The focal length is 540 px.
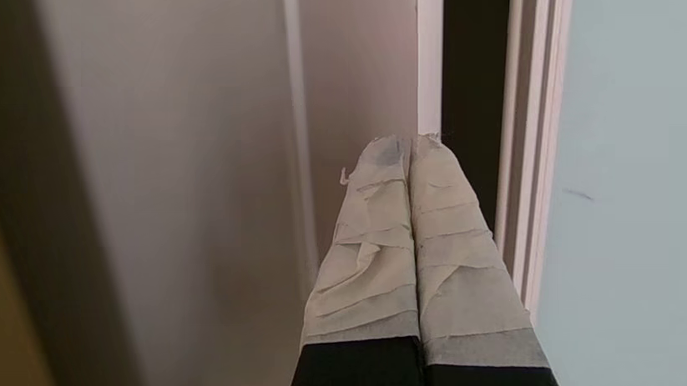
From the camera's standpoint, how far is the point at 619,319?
32.6cm

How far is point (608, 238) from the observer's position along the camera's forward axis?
12.17 inches

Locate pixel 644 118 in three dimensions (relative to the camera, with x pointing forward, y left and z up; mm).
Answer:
(284, -159, 39)

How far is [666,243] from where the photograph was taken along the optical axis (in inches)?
11.99

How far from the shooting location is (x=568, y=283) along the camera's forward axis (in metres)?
0.322

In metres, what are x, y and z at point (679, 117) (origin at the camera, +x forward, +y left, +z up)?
(0.280, -0.176, 0.039)

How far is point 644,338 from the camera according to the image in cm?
32.8

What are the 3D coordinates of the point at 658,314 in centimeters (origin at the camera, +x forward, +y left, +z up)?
(32.1, -18.7, -7.2)

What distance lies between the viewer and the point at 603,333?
0.331 metres

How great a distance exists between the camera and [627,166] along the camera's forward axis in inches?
11.61

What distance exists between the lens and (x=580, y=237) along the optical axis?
0.312 m

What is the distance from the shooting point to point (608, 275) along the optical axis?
31.7 centimetres
